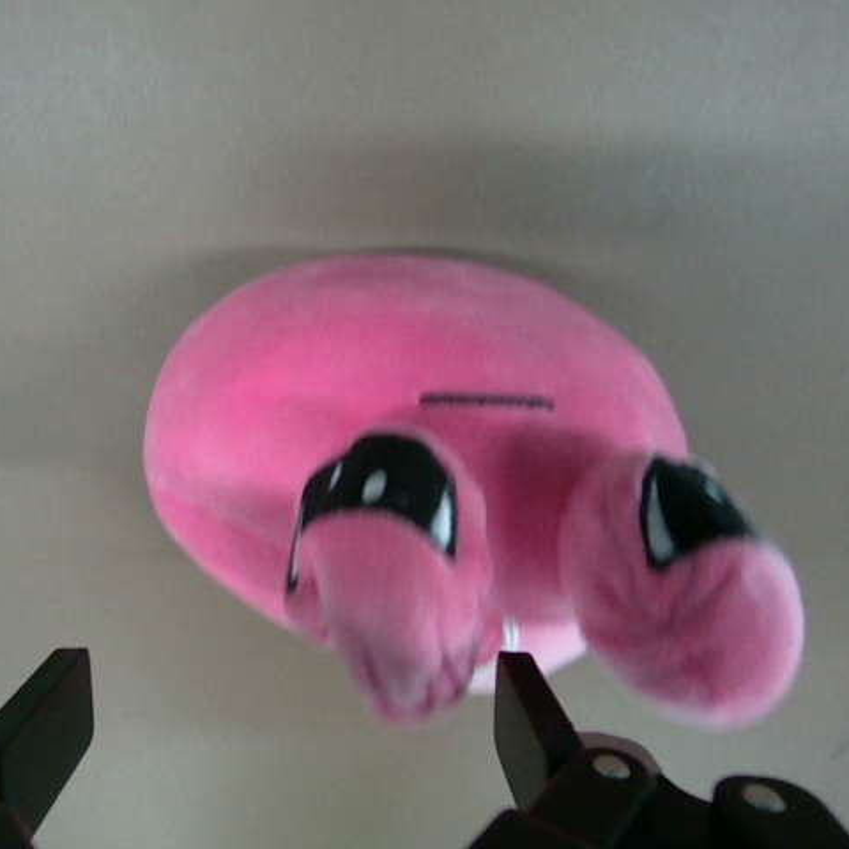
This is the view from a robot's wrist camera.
1. If you want to line up with the pink toy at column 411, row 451, is it a left or a right move?
right
2. Please report the up or down distance, in the wrist camera image, between the gripper's pointing line and the pink toy. (Unit: inches) A rough figure will do.
up by 2 in
